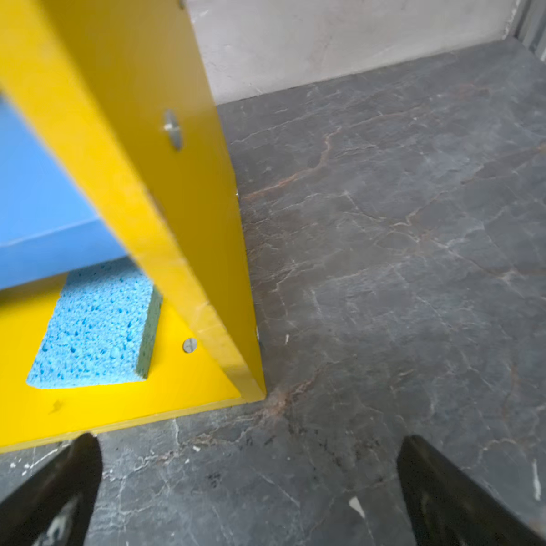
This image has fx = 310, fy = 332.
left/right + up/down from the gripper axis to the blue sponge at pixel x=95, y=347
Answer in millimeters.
left 100; down 36
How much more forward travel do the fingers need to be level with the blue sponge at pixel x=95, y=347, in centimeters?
8.8
